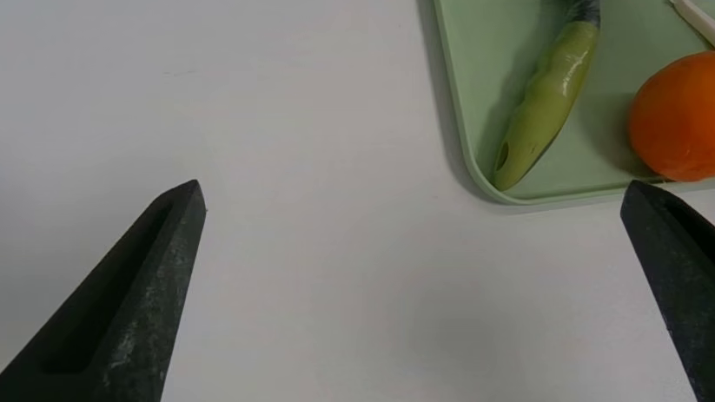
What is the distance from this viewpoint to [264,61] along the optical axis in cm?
31.2

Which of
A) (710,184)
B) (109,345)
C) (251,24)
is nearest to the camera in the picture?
(109,345)

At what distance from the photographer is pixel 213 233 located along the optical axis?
0.287 m

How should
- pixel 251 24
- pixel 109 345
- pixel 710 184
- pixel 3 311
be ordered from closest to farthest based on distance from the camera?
pixel 109 345 → pixel 3 311 → pixel 251 24 → pixel 710 184

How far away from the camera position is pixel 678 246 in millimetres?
101

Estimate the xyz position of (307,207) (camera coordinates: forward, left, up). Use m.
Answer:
(0.302, 0.027, -0.003)

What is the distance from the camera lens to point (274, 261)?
0.958ft

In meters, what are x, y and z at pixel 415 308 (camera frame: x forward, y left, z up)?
(0.306, -0.032, -0.059)

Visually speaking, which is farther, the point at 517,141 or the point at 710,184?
the point at 710,184

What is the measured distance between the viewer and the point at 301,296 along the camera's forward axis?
29.2cm

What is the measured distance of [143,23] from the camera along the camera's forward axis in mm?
300

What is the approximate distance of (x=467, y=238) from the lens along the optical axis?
1.057ft

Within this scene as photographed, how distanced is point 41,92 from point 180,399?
0.167 m

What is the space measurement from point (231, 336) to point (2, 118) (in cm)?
15.4

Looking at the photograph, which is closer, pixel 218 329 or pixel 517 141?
pixel 218 329

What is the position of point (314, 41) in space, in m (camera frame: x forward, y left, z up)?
(0.322, 0.024, 0.091)

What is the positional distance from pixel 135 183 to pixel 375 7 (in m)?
0.171

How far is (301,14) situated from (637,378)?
0.294 metres

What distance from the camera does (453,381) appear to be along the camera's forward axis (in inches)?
11.96

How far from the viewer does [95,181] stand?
10.93 inches

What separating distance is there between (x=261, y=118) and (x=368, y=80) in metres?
0.067

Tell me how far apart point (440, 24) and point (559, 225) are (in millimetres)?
141

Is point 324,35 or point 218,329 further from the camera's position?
point 324,35
